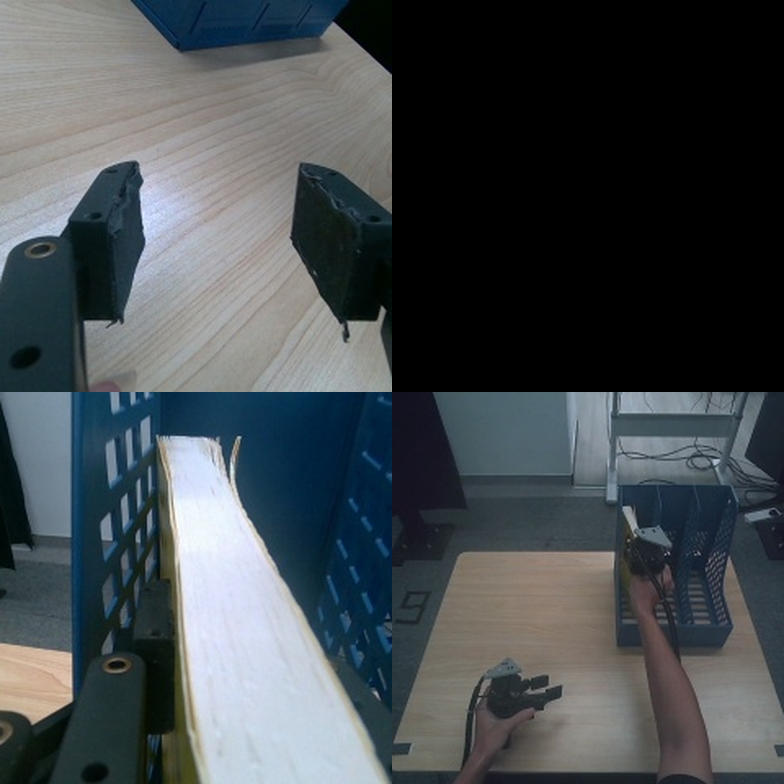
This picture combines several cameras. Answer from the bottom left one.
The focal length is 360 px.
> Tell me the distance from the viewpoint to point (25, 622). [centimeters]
It's roughly 136.7 cm from the lens.
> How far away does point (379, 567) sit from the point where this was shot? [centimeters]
That's 9.9 cm.
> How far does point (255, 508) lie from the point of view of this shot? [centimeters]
17.3 cm or so.
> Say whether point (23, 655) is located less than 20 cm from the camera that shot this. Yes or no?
no
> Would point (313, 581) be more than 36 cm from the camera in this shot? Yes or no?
no
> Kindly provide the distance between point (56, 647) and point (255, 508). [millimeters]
1239 mm or so.
